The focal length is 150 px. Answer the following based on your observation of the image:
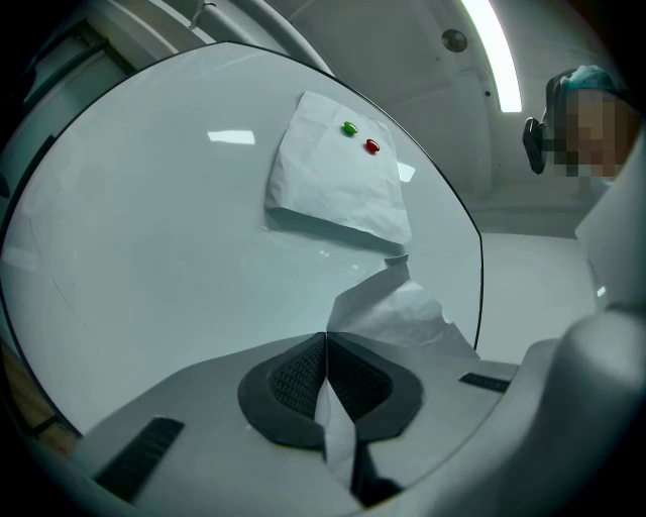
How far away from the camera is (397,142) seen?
0.29m

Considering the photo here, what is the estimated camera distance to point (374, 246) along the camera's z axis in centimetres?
19.2

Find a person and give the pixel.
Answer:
(590, 121)

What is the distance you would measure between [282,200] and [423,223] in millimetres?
256

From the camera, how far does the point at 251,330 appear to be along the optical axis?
119 millimetres

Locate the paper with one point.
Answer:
(399, 313)

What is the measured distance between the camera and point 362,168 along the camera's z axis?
0.692 feet

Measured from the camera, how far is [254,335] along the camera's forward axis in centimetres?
11.9

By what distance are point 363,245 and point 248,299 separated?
0.14 metres

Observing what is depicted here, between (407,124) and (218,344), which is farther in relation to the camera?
(407,124)

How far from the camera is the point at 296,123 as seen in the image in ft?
0.59

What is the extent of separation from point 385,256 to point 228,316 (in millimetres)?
191

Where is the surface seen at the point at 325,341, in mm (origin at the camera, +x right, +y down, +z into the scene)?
(1, 60, 100)

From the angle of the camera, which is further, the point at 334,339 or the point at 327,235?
the point at 327,235

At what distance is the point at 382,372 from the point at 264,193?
174 millimetres

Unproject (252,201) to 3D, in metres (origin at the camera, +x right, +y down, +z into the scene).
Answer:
(-0.072, -0.057, 0.140)

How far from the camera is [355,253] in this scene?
7.00 inches

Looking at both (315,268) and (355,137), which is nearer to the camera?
(315,268)

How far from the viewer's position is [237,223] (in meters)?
0.13
